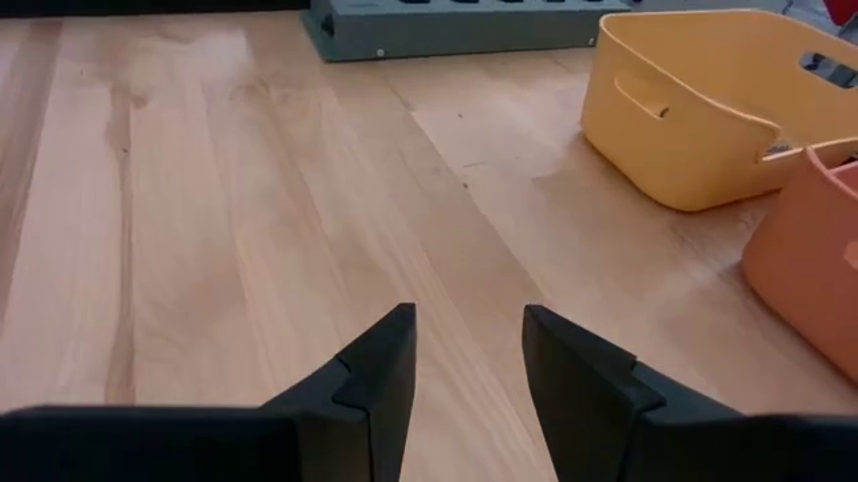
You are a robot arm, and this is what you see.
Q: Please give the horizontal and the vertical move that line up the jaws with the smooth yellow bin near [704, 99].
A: 13.2 centimeters right, then 4.7 centimeters up
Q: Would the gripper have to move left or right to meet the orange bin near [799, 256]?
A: right
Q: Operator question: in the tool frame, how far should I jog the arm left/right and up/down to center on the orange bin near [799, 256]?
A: 16.6 centimeters right, then 2.3 centimeters down
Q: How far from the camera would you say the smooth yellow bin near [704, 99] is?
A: 22.6 centimeters
